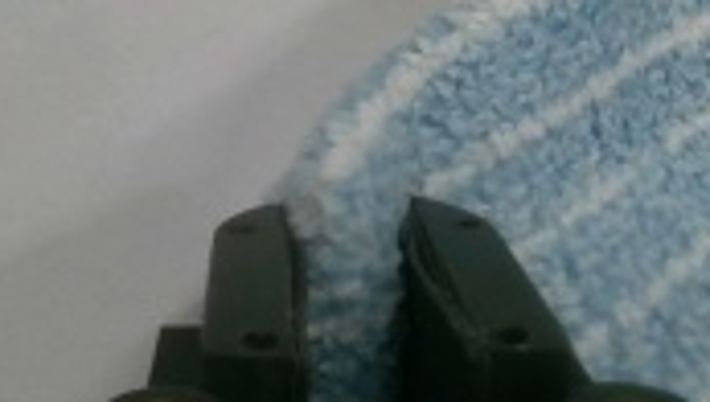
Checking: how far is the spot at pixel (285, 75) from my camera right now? Estimated at 13.3 centimeters.
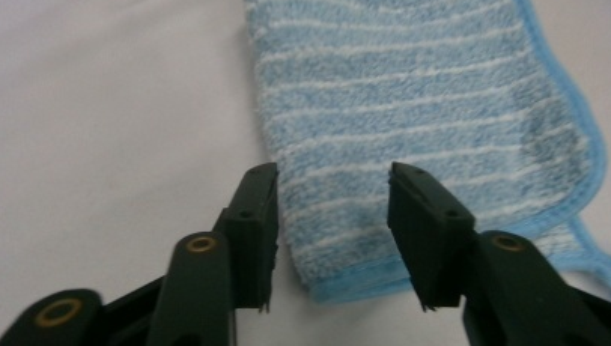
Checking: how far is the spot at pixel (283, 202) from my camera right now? Estimated at 11.5 centimeters.
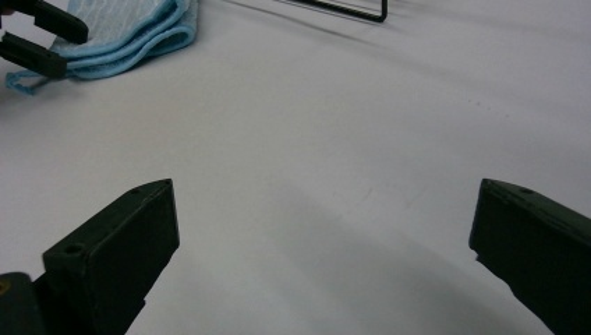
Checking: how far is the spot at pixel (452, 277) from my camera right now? Estimated at 11.9 centimeters.
